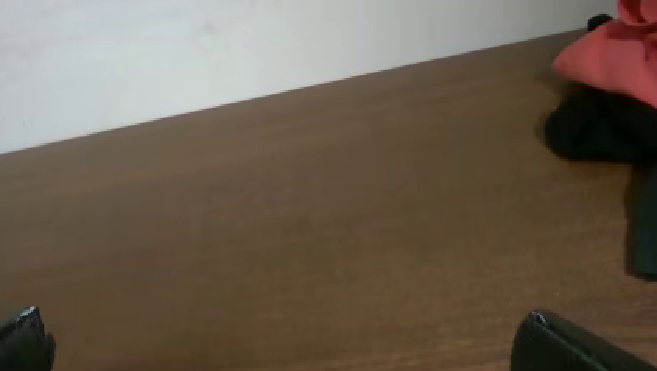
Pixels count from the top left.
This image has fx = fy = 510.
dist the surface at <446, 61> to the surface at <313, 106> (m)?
0.172 meters
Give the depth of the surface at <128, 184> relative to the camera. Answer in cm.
50.1 centimeters
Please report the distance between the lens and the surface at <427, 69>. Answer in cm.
60.3 centimeters
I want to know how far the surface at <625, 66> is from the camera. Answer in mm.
437 millimeters
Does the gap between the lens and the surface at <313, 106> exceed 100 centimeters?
no
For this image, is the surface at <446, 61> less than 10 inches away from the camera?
no
